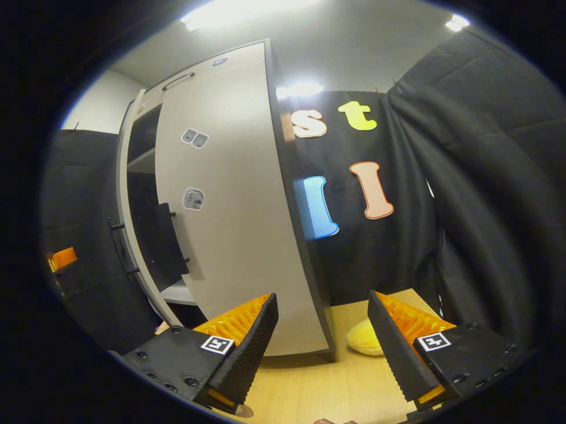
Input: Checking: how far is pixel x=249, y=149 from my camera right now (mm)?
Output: ~292mm
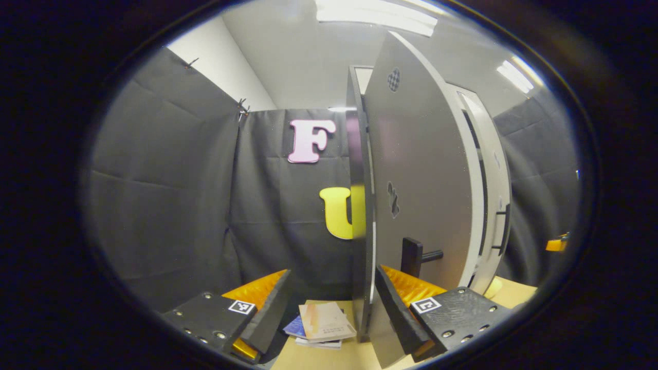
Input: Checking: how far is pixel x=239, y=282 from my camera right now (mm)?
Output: ~653mm
